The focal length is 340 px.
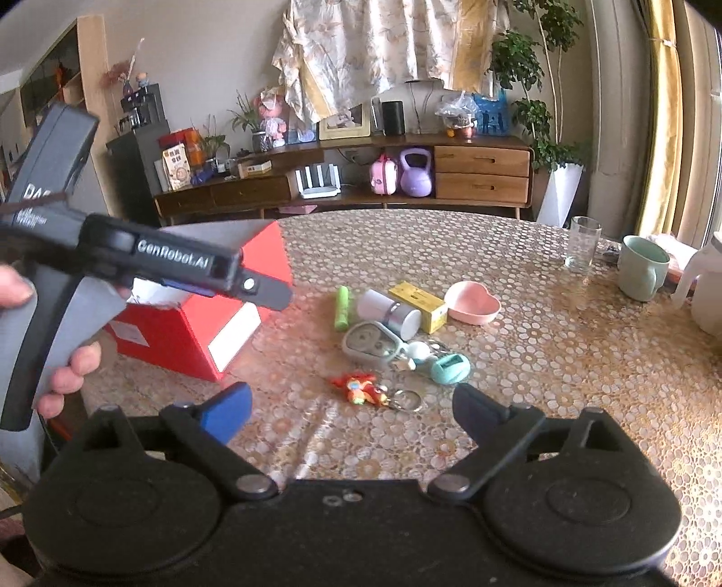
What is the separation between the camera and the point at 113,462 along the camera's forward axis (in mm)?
52

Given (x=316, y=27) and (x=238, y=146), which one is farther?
(x=238, y=146)

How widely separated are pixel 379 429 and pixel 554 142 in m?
1.824

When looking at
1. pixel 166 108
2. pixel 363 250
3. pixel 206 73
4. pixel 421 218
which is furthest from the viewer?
pixel 166 108

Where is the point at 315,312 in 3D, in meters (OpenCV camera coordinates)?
(-0.053, 0.008, 0.447)

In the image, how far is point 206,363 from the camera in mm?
338

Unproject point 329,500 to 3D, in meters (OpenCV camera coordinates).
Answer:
(-0.005, 0.034, 0.053)

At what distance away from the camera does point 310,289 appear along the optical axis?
0.496 meters

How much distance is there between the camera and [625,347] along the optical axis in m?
0.312

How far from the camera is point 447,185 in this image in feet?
5.387

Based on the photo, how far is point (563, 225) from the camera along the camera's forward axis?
163.9 cm

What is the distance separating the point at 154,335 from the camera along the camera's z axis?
13.27 inches

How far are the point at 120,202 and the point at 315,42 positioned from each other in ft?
7.121

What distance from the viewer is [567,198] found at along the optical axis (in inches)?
58.97

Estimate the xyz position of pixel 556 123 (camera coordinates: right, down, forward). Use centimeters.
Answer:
(107.5, -97.7, 136.2)

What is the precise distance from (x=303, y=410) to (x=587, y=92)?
201.2 cm

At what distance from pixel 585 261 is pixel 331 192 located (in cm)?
166.7

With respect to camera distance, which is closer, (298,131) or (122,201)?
(298,131)

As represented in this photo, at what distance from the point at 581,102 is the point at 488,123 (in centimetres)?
58.9

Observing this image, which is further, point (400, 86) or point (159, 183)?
point (159, 183)

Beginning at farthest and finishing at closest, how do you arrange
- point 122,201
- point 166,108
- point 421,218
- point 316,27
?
point 122,201 → point 166,108 → point 316,27 → point 421,218

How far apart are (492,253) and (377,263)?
0.194 metres

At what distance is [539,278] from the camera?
45.2 centimetres
